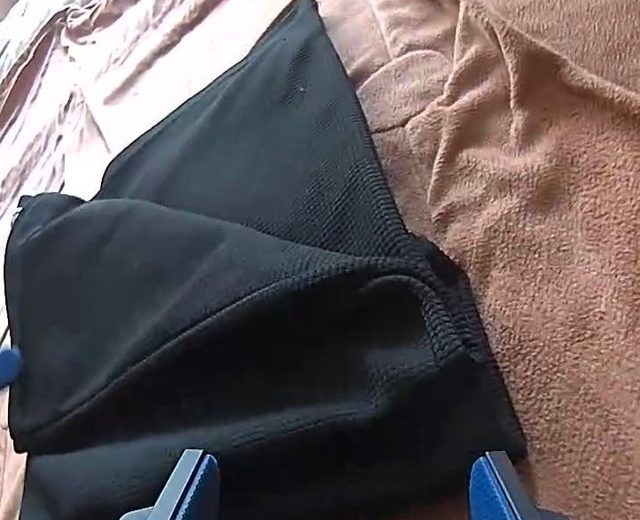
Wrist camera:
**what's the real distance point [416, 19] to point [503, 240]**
14.7 centimetres

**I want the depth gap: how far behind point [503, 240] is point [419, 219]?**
3.1 centimetres

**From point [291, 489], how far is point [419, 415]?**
4.4 centimetres

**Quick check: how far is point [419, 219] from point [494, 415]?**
8.9 centimetres

